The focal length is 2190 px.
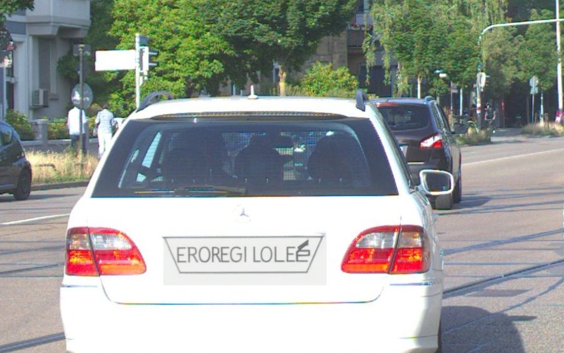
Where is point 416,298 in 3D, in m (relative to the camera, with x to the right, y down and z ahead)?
(0.56, 0.51, 9.21)

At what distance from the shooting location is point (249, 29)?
6619 centimetres

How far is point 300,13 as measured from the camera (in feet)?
213

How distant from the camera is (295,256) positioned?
925 centimetres

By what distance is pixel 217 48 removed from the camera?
7113 centimetres

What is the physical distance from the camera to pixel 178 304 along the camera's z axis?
9.20 meters

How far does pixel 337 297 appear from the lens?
361 inches

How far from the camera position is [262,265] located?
9356 mm

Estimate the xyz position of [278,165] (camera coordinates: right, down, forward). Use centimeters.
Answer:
(-2, -5, 946)

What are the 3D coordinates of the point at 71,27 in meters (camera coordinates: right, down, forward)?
(-6.87, -4.84, 71.63)

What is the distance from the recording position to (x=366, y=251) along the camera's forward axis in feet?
30.2

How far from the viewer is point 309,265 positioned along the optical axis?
925cm
